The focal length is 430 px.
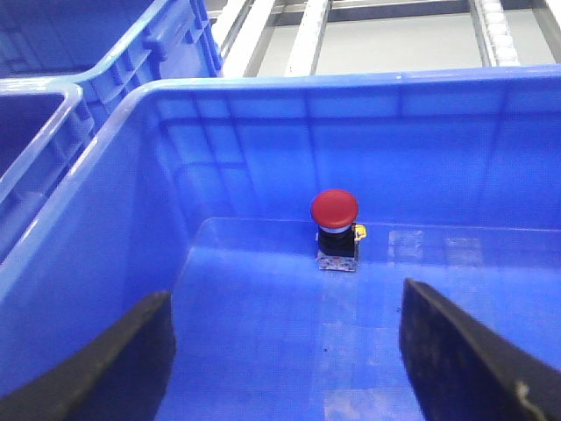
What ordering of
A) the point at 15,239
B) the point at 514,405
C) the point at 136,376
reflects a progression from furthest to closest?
the point at 15,239 > the point at 136,376 > the point at 514,405

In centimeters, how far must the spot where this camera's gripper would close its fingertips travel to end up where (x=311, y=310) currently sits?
24.3

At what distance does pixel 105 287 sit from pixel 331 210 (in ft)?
0.55

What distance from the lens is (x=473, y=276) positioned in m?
0.35

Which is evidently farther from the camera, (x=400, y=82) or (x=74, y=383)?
(x=400, y=82)

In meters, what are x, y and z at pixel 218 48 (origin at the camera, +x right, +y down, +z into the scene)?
(-0.095, -0.222, 0.627)

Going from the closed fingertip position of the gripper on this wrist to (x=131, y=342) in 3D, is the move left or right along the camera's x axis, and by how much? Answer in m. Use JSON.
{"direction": "left", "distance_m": 0.032}

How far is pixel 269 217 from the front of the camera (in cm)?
41.9

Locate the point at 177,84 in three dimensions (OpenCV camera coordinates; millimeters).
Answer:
(-81, -89, 329)

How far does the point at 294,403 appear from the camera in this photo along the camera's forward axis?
11.98 inches

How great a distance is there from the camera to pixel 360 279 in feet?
1.19

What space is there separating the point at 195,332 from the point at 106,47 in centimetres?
51.8

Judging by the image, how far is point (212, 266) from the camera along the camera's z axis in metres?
0.40

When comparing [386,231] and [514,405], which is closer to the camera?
[514,405]

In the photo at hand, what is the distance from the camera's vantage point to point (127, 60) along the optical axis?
1.316 feet

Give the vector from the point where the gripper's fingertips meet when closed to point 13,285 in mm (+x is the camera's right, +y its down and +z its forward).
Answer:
(-138, 11, 103)

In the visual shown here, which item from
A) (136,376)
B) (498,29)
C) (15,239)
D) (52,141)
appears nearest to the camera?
(136,376)

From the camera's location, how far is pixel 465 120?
30.0 centimetres

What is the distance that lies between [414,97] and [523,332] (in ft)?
0.62

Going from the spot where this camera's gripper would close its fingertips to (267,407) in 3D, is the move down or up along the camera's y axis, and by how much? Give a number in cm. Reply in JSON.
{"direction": "down", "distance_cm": 11.4}

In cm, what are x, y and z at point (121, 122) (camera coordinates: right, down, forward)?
(-11.6, -5.6, 30.8)

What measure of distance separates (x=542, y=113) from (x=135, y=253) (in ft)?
0.99

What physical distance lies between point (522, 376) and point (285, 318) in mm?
290

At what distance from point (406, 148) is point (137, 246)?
8.58 inches

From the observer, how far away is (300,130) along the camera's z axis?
13.05 inches

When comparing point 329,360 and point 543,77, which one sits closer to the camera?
point 543,77

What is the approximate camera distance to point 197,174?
391mm
